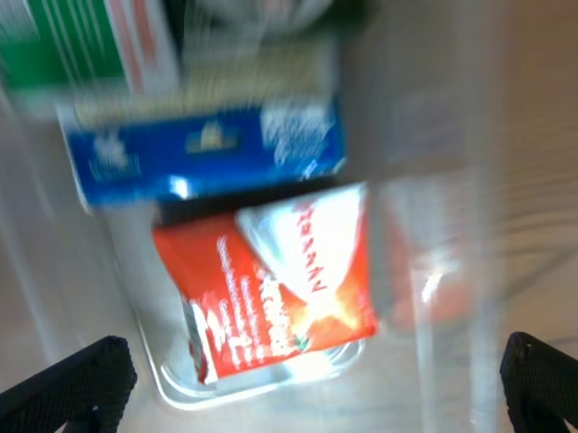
### teleop check: sideways distance from claw to the container at 43,278?
[A] right: 12 cm
[B] left: 12 cm
B

### Distance from the jaw tips to the container at 43,278 along the approach axis?
[A] 4 cm
[B] 8 cm
B

